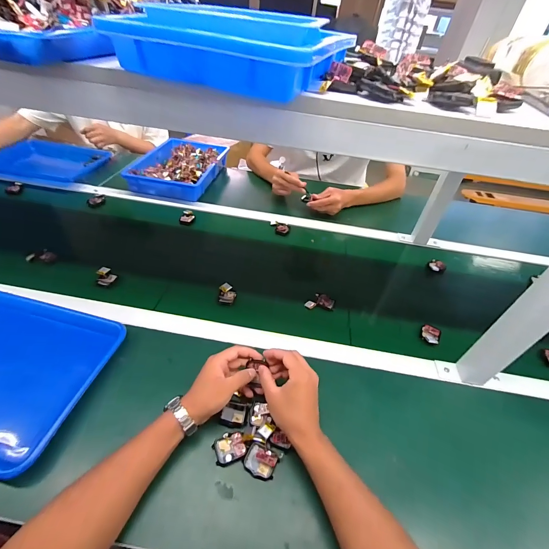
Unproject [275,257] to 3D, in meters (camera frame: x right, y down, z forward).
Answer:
(0.002, -0.050, 0.885)

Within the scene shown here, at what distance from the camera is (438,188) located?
0.744 metres

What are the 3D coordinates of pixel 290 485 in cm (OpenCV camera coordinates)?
(2.2, 29.2, 40.8)

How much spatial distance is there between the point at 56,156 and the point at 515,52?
1284 millimetres

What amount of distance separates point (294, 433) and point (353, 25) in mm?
946

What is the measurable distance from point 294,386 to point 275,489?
139 mm

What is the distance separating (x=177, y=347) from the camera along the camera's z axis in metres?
0.560

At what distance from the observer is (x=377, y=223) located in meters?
1.014

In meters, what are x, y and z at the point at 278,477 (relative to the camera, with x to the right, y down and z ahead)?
(0.006, 0.283, 0.412)

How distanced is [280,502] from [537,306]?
1.460 feet

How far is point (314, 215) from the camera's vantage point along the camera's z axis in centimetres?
96.8

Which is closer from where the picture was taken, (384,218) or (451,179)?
(451,179)

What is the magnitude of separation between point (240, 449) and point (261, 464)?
3.6 cm

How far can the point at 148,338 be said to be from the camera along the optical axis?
1.757 feet

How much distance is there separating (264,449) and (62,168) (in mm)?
1141

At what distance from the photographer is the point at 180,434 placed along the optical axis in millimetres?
400

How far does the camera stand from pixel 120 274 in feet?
2.165

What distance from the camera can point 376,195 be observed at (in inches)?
37.85

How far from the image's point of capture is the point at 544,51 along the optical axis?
0.401 meters

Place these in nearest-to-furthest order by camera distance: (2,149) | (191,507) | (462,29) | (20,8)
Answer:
(20,8) → (191,507) → (2,149) → (462,29)

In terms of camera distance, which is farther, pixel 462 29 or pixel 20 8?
pixel 462 29

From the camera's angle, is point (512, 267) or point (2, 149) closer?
point (512, 267)

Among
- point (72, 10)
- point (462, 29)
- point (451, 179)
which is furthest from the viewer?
point (462, 29)
